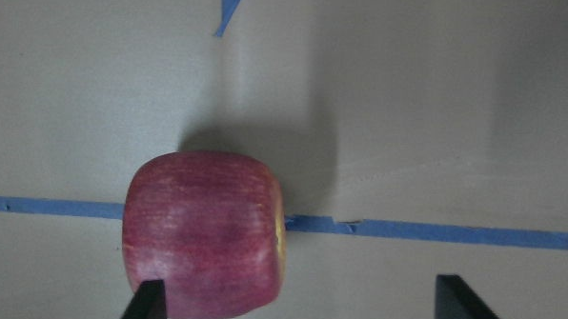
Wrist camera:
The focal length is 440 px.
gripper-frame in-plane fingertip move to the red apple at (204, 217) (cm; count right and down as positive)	-4, -2
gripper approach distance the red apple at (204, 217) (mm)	16
